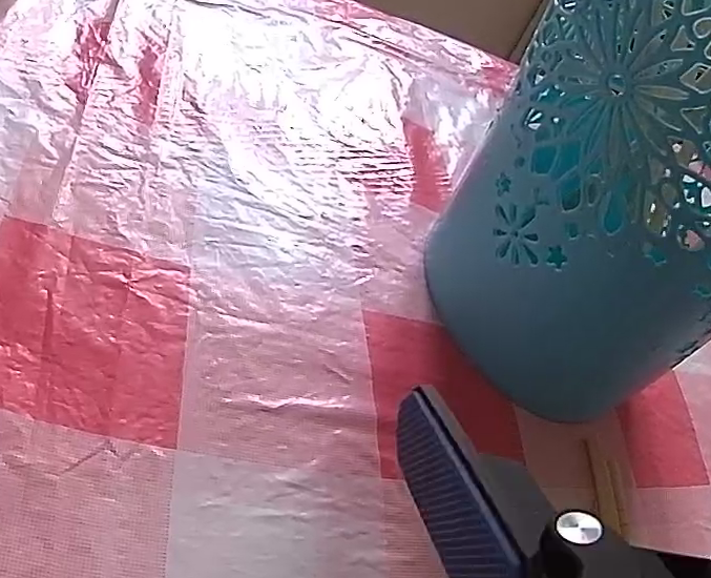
**Depth ordering question: point <638, 108> in front of point <281, 379> relative to the camera?
1) No
2) Yes**
2) Yes

**what is distance between point <671, 353> and point <557, 327>
1) 0.081 meters
2) 0.041 meters**
2) 0.041 meters

**Estimate, in the real 3D scene, the distance from point <638, 108> to point <231, 369>.
1) 0.062 meters
2) 0.121 meters**
2) 0.121 meters

**How far is point <311, 28> away from point <281, 379>?
1) 0.203 meters
2) 0.123 meters
3) 0.045 meters
4) 0.075 meters**
1) 0.203 meters

**I need to know: is point <311, 28> nearer the camera than point <671, 353> is?
1) No
2) Yes**
1) No

**How far into the scene is point <557, 327>, counting from the camera?
1) 0.186 meters
2) 0.368 meters**
1) 0.186 meters

**I want to know how far point <633, 249> is from the camera.
1) 0.275 meters
2) 0.093 meters
3) 0.054 meters
4) 0.160 meters**
4) 0.160 meters

